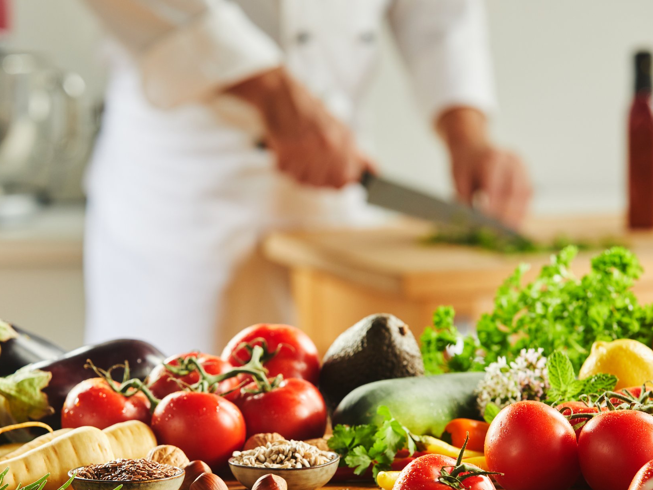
<question>The curly parsley @ (547, 314) — depth?</question>
<answer>I'd estimate 1.34 m.</answer>
<question>Checking: how far is the parsnip @ (65, 455) from my camera right now?</question>
<answer>It's about 1.14 m away.</answer>
